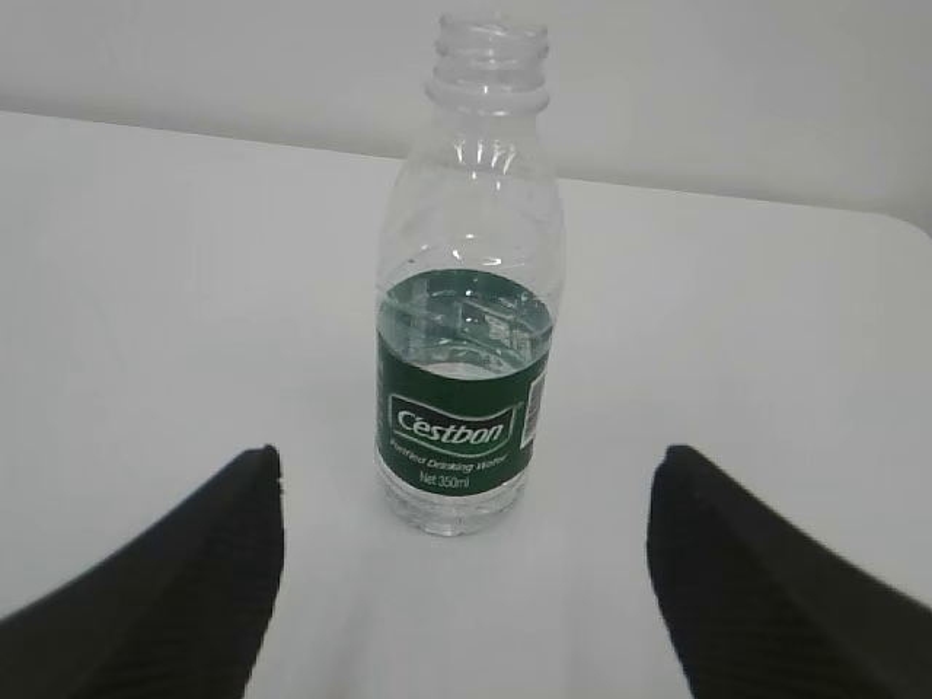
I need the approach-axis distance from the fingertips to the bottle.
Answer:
97 millimetres.
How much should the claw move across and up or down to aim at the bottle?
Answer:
4 millimetres right / 9 millimetres up.
